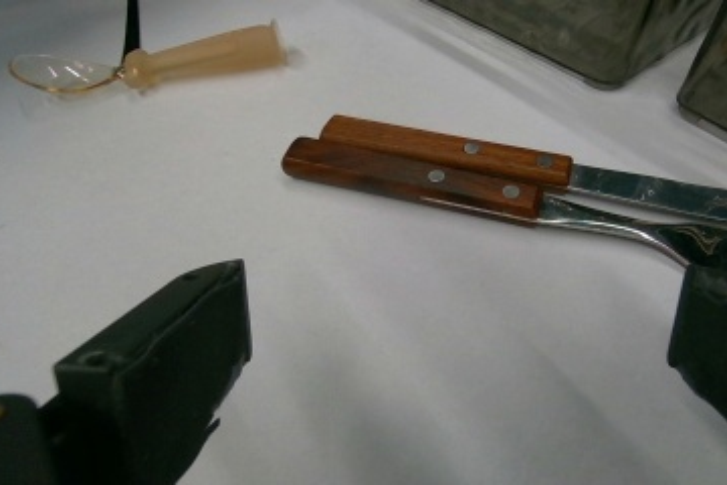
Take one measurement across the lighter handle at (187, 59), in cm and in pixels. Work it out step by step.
Physical size ≈ 7.8 cm
Edge pixels: (124, 71), (281, 42)
Size in the image = √((281 − 124)² + (71 − 42)²) = 160 px
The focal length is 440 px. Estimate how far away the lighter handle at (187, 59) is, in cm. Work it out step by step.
Distance from the camera = focal length × physical size ÷ size in the image = 440 × 7.8 ÷ 160 = 21.4 cm
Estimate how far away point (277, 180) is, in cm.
17.3
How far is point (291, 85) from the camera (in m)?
0.213
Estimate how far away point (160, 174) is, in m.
0.181
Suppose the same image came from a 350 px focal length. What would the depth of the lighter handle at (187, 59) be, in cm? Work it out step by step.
Distance from the camera = focal length × physical size ÷ size in the image = 350 × 7.8 ÷ 160 = 17.1 cm
